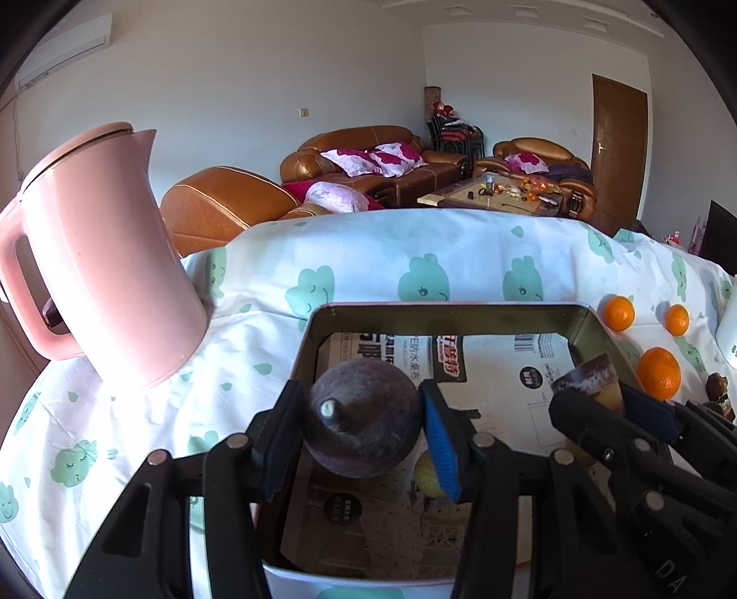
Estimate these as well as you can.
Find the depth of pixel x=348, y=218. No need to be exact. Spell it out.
Ten inches.
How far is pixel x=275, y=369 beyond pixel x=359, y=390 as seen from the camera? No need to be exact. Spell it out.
Four inches.
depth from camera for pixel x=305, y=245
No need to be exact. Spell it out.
Ten inches.
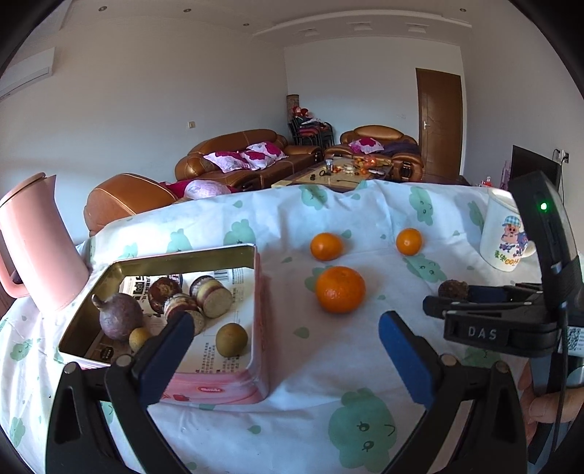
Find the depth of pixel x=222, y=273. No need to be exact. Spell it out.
Ten inches.
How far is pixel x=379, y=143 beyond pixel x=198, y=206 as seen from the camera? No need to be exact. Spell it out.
One hundred seven inches.
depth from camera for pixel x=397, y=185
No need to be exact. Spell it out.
Twelve inches.
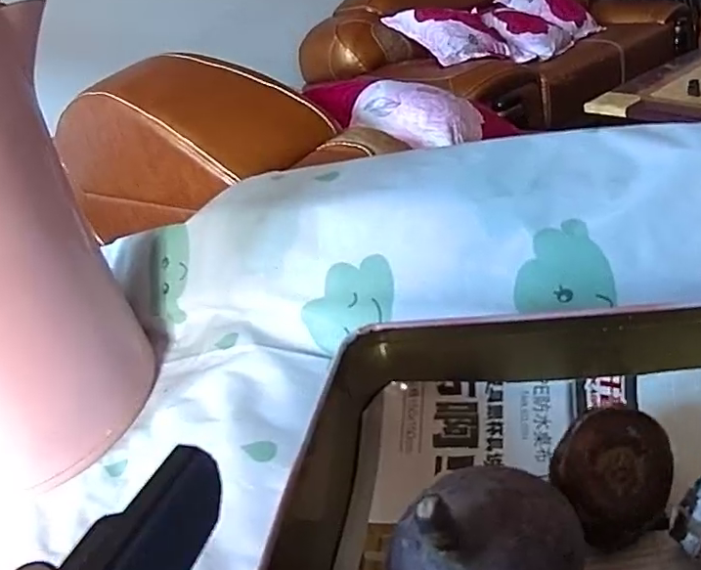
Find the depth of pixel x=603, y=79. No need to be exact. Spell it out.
Ninety-one inches.
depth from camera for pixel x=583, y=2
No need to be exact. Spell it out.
One hundred twenty inches.
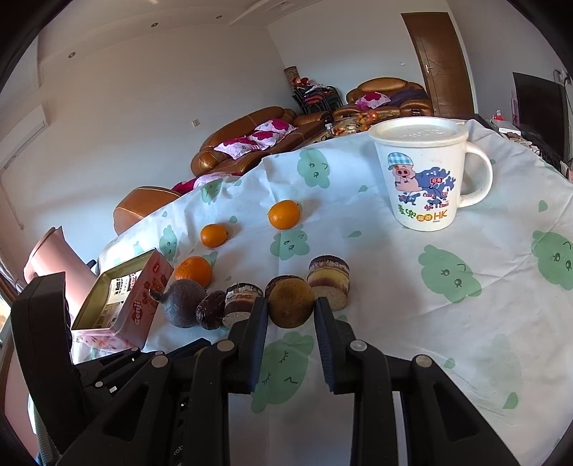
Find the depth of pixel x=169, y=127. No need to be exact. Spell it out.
Eighty-four inches.
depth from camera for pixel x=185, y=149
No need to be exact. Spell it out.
Ninety-three inches.
